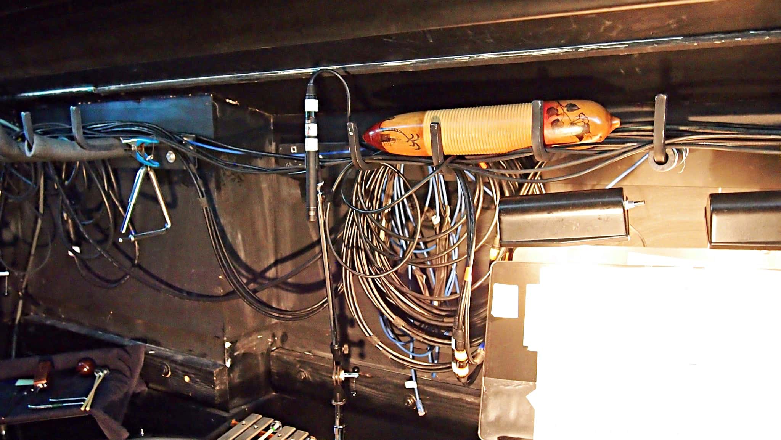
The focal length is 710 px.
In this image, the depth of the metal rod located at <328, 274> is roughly 1.11 m.
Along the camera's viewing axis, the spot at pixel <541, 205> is 0.93 m out.
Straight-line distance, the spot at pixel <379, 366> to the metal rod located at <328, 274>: 0.22 m.
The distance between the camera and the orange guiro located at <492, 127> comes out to 0.94 m.
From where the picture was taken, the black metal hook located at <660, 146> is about 0.88 m away.
